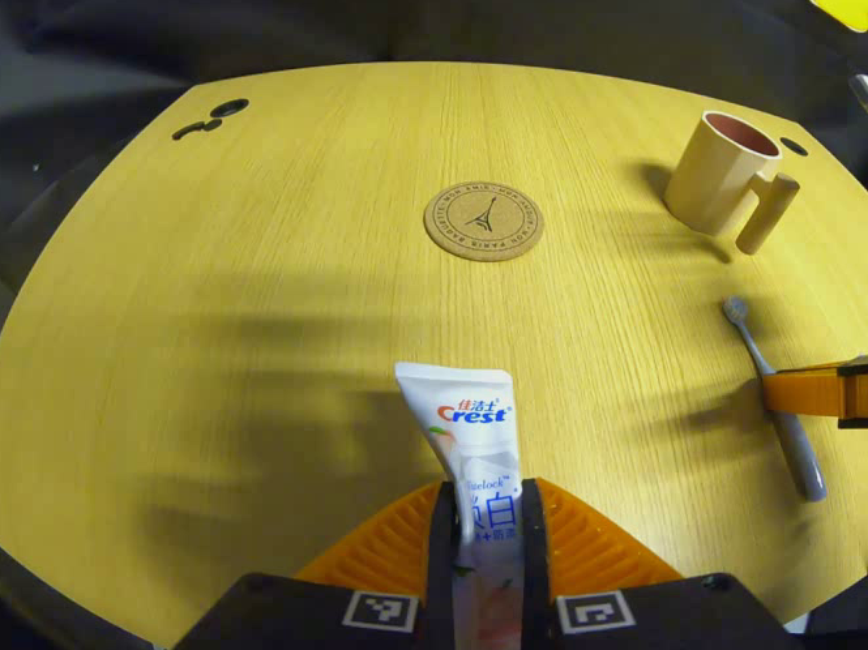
**Question:** Moving sideways at a steady speed, the toothbrush at 790,433 would exit the picture quickest by heading which way, right or left?
**Answer:** Right

**Question:** If the image were rotated by two quarter turns, would the toothbrush at 790,433 sit on the right or left?
**Answer:** Left

**Question:** Going left to right through the image, is the tan cup at 732,155 the first of the tan cup at 732,155 and the toothpaste at 460,401 you would count?
**Answer:** No

**Question:** In a depth map coloured red for near and blue for far, would the tan cup at 732,155 be bluer than the toothpaste at 460,401?
**Answer:** Yes

**Question:** Would the tan cup at 732,155 sit on the left once the photo is rotated through 180 degrees?
**Answer:** Yes

